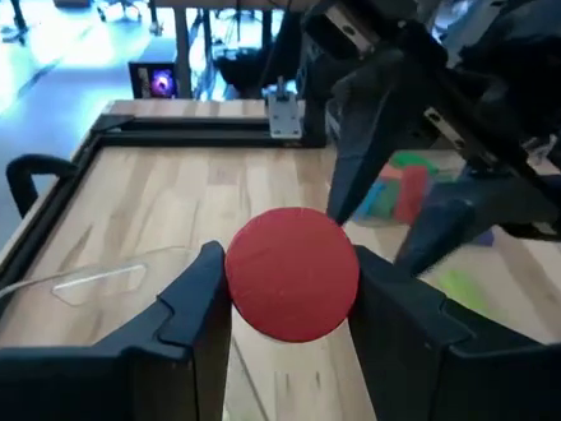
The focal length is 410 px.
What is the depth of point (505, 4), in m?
0.20
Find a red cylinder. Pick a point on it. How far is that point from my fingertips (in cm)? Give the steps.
Where the fingertips would meet: at (285, 268), depth ≈ 11.0 cm
Red cylinder: at (291, 274), depth ≈ 9.3 cm
Ahead = object depth - fingertip depth = 9.3 - 11.0 = -1.7 cm
Right of the fingertips ≈ 0.0 cm
Down from the fingertips ≈ -0.1 cm
Distance = √(ahead² + right² + down²) = √((-1.7)² + 0.0² + (-0.1)²) = 1.7 cm
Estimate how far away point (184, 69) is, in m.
1.97
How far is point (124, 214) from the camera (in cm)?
54.6
